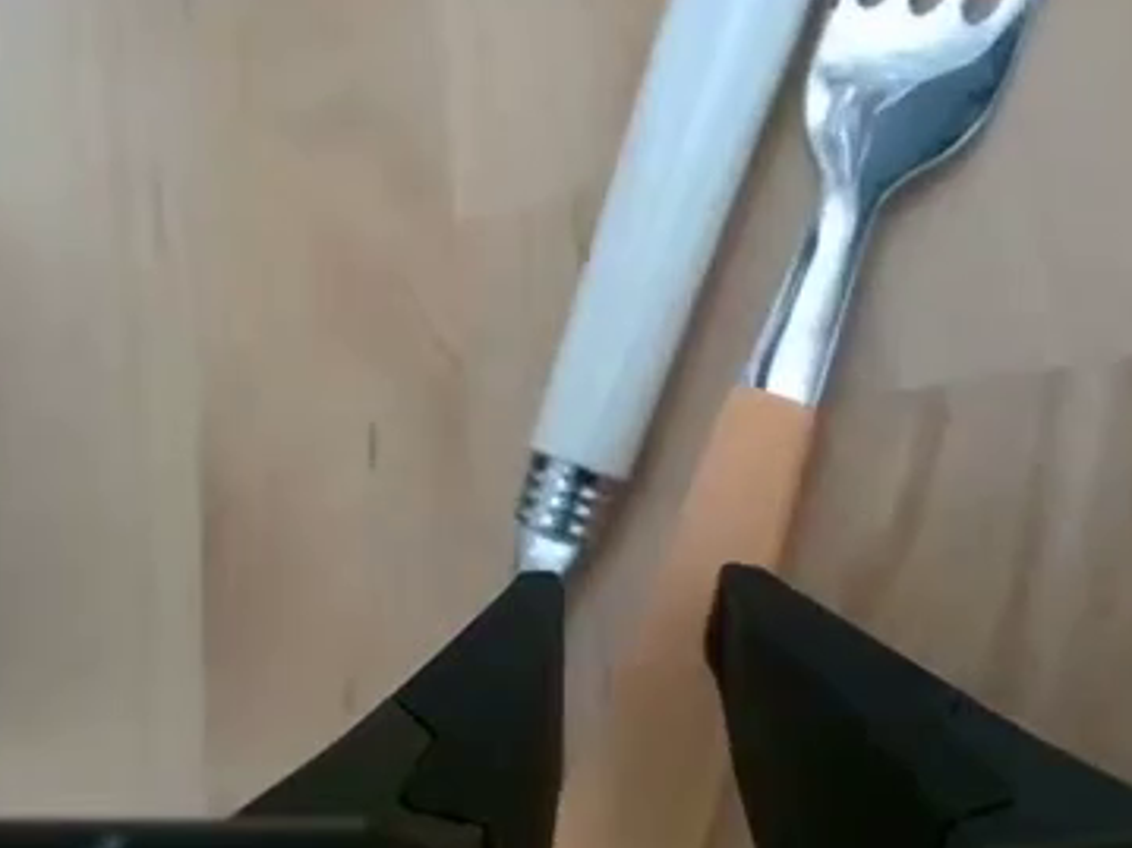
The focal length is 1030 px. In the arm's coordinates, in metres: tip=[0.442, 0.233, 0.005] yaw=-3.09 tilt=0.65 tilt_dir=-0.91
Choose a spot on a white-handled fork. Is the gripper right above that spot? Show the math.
White-handled fork: at (676, 174)
Where the gripper would land: (668, 603)
Gap right in the image: about 0.003 m
Gap up in the image: about 0.047 m
Image right, in the arm's axes = (cos(yaw), sin(yaw)) = (cos(-3.09), sin(-3.09)) = (-0.999, -0.052)
Image up, in the arm's axes = (-sin(yaw), cos(yaw)) = (0.052, -0.999)
Move = gap right * image right + gap up * image up = 0.003 * (-0.999, -0.052) + 0.047 * (0.052, -0.999) = (-0.001, -0.047) m
Target = tip + move = (0.442, 0.233) + (-0.001, -0.047) = (0.441, 0.186) m
Length of the move = sqrt((-0.001)^2 + (-0.047)^2) = 0.047 m
Lined up (within 0.02 m)? 0.047 >= 0.02, so no
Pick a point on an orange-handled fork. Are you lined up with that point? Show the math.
Orange-handled fork: at (770, 379)
Where the gripper would land: (668, 603)
Gap right in the image: about 0.011 m
Gap up in the image: about 0.023 m
Image right, in the arm's axes = (cos(yaw), sin(yaw)) = (cos(-3.09), sin(-3.09)) = (-0.999, -0.052)
Image up, in the arm's axes = (-sin(yaw), cos(yaw)) = (0.052, -0.999)
Move = gap right * image right + gap up * image up = 0.011 * (-0.999, -0.052) + 0.023 * (0.052, -0.999) = (-0.010, -0.024) m
Target = tip + move = (0.442, 0.233) + (-0.010, -0.024) = (0.432, 0.209) m
Length of the move = sqrt((-0.010)^2 + (-0.024)^2) = 0.026 m
Lined up (within 0.02 m)? 0.026 >= 0.02, so no
